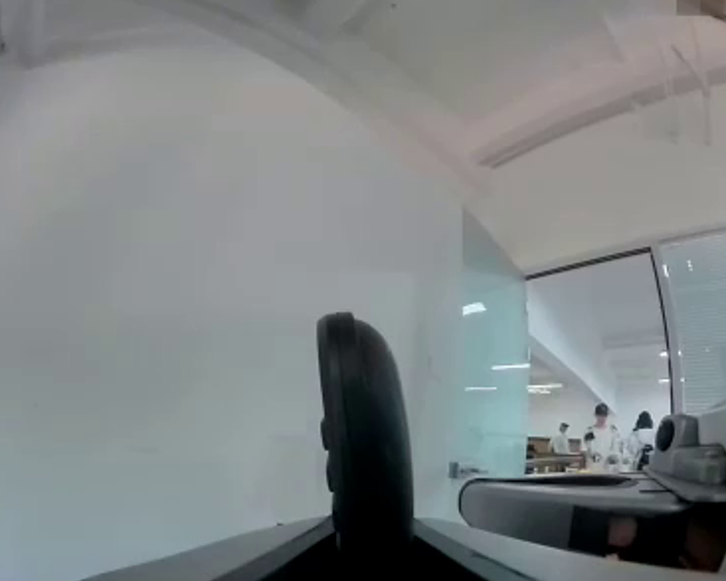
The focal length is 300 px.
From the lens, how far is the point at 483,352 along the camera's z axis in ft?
4.805

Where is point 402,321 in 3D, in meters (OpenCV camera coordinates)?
(0.163, 0.123, 1.221)

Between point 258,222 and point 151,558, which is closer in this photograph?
point 151,558

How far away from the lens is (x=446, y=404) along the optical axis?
4.132 ft

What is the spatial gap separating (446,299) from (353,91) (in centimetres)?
138.9

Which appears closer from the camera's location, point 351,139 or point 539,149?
point 351,139

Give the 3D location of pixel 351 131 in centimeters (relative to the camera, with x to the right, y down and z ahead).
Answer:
(-5.5, -73.1, 135.3)

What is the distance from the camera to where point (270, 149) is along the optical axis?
1051mm

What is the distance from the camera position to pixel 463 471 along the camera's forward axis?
104.7 centimetres

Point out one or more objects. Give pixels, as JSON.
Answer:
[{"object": "remote control", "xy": [364, 457]}]

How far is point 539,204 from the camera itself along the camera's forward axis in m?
2.334

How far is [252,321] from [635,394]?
6012mm

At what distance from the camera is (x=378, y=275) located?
47.50 inches

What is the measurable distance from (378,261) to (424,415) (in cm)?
67.2

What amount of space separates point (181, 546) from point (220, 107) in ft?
4.475

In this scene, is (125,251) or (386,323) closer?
(125,251)

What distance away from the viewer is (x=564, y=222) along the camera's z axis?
85.73 inches

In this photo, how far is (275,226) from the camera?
979 mm
